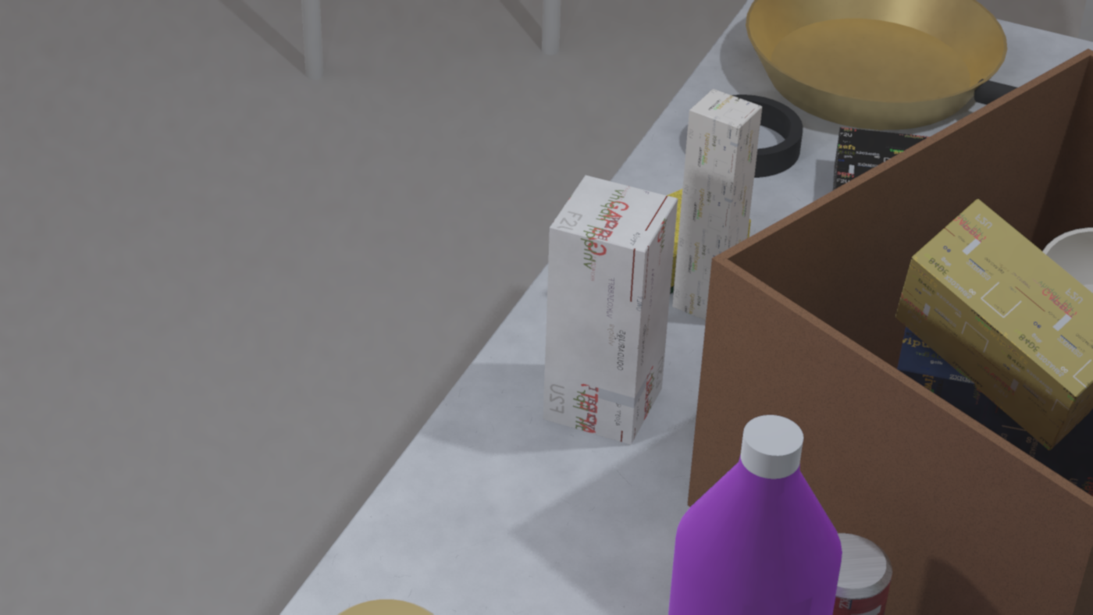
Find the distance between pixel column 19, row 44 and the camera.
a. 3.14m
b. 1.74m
a
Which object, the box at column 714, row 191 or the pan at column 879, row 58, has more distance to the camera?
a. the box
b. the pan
b
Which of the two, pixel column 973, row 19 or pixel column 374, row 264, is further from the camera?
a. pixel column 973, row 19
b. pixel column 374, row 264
b
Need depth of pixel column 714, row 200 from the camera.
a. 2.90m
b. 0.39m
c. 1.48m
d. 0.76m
c
